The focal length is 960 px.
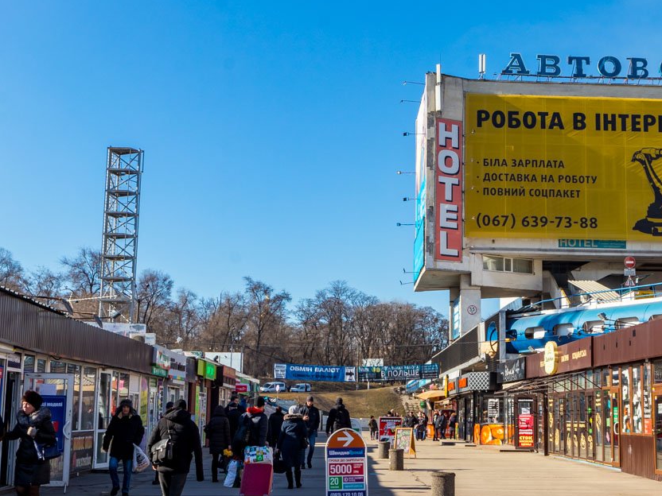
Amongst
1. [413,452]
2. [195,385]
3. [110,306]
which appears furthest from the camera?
[110,306]

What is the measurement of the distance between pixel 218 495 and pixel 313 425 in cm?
542

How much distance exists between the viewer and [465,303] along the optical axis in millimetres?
66919

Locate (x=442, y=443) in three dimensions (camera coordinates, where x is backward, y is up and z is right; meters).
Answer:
(-50.42, -10.35, 5.92)

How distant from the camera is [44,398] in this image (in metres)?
17.3

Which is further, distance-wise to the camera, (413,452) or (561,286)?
(561,286)

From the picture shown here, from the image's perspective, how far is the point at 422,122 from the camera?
69136 millimetres

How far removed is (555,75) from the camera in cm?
6660

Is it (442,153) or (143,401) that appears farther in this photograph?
(442,153)

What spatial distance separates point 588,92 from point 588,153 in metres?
4.90

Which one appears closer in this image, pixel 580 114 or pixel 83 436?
pixel 83 436

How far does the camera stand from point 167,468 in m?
11.8

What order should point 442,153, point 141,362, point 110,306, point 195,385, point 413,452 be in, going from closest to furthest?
point 141,362, point 413,452, point 195,385, point 442,153, point 110,306

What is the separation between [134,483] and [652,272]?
5546cm

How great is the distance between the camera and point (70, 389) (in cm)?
1742

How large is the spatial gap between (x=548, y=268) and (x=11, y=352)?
55523 mm

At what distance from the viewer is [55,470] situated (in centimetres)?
1845

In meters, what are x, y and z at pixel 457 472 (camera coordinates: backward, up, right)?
(-24.67, -5.83, 3.27)

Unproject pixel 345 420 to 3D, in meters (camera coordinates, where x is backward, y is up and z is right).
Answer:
(-22.77, -4.10, 0.35)

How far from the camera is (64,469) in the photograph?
1747 centimetres

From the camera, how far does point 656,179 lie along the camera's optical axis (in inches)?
2505

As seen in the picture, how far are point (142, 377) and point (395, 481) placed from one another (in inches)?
391

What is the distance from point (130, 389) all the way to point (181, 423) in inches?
583
